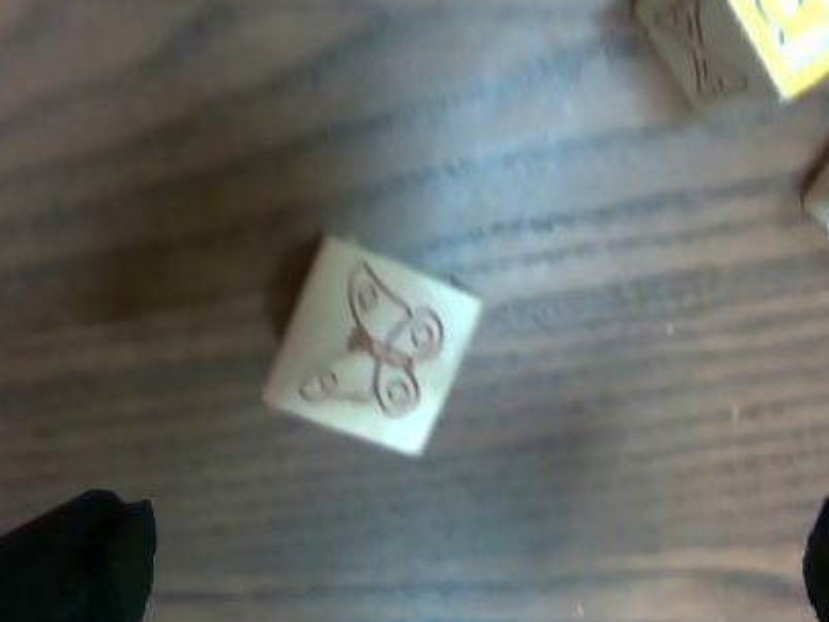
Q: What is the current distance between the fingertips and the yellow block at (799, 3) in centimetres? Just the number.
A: 10.6
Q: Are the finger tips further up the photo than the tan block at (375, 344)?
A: no
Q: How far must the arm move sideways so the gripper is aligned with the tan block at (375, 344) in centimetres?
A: left 1.2
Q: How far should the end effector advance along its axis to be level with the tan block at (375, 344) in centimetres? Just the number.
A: 2.7
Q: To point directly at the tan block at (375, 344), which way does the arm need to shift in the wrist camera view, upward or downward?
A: up
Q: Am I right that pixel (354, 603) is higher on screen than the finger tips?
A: no
